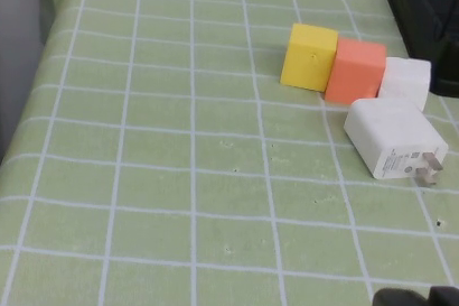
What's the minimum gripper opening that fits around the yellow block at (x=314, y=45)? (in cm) approx. 3.5 cm
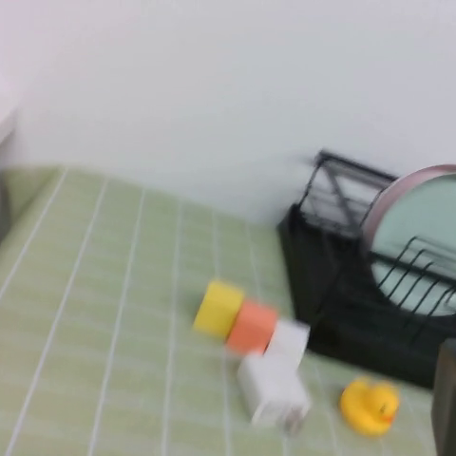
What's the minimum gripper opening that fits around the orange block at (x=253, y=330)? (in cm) approx. 3.5 cm
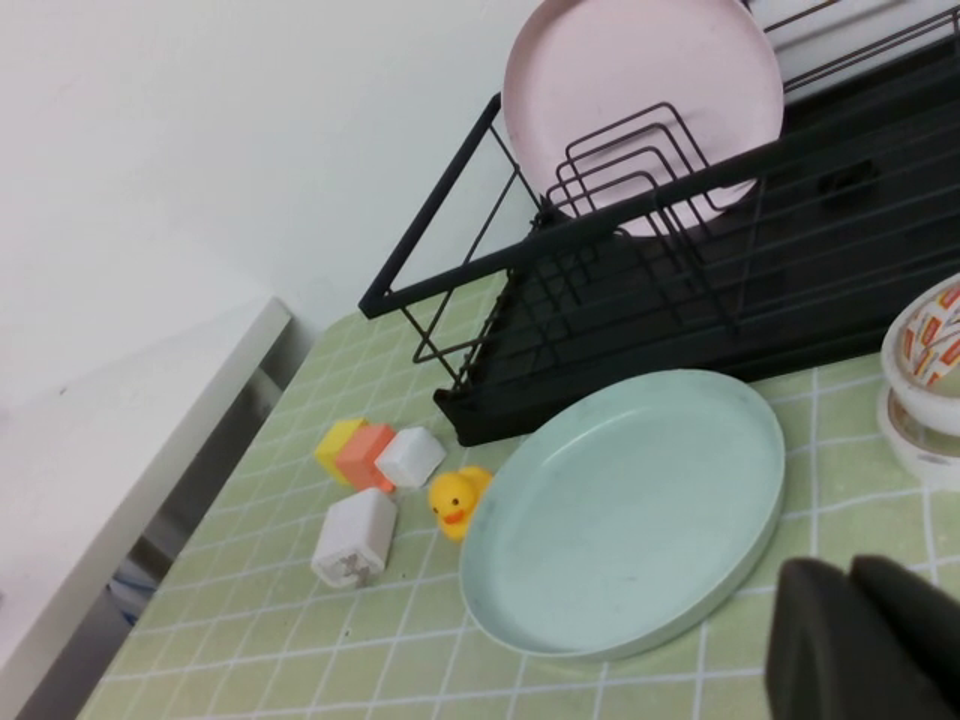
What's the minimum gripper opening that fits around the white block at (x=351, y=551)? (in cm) approx. 4.9 cm
